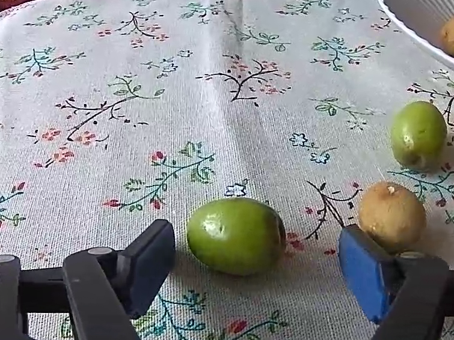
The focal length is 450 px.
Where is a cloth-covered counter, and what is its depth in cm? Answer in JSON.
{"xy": [148, 91], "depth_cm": 24.2}
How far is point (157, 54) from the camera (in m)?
0.274
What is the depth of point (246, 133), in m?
0.213
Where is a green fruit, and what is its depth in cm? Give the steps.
Pixel: (235, 236)
Endpoints: (186, 237), (285, 237)
Apparent span = 285 - 186 = 99 px
Actual span ≈ 3.3 cm
Distance from the camera = focal length × actual span / apparent span = 450 × 3.3 / 99 = 15.0 cm
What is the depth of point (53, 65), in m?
0.262
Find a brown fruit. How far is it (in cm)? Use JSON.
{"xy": [390, 215], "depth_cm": 15.2}
